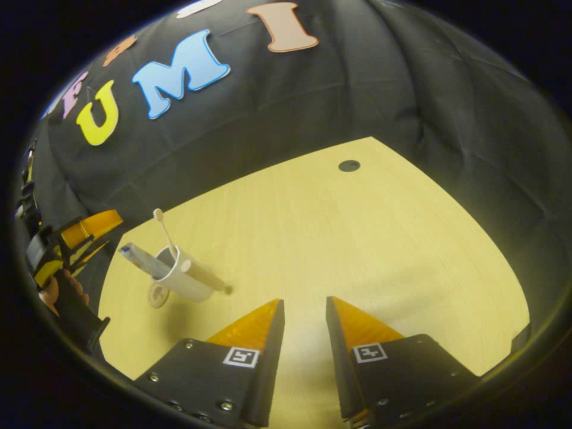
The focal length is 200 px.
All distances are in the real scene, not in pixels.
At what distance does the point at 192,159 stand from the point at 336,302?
2.212 ft

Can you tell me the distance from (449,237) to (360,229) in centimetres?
15.5

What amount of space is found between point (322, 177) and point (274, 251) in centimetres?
24.0

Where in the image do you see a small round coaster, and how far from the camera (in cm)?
(158, 295), 33.5 cm

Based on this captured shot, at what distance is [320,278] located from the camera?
10.19 inches

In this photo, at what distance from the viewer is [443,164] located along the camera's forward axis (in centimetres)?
43.7

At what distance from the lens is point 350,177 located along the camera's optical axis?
41.4cm

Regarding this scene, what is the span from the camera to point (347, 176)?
0.42 metres

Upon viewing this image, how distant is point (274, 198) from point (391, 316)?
36.6cm

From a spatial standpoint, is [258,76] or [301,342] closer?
[301,342]

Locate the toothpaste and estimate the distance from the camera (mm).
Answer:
[142,260], 222 mm

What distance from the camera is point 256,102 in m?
0.49

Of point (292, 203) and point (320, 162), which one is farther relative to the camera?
point (320, 162)

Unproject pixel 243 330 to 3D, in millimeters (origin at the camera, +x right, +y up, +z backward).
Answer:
(-26, -77, -92)

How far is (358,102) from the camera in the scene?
50.6 centimetres

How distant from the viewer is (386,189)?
0.34 m

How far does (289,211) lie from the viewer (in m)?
0.40

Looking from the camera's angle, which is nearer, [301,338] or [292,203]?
[301,338]

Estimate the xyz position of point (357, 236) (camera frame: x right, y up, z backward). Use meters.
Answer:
(0.114, -0.040, -0.290)

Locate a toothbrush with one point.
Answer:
(164, 229)

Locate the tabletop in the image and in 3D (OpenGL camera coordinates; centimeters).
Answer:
(335, 238), at (8.1, -4.5, -30.3)

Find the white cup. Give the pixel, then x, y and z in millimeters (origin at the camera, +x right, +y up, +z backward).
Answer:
(183, 280), at (-164, -115, -255)
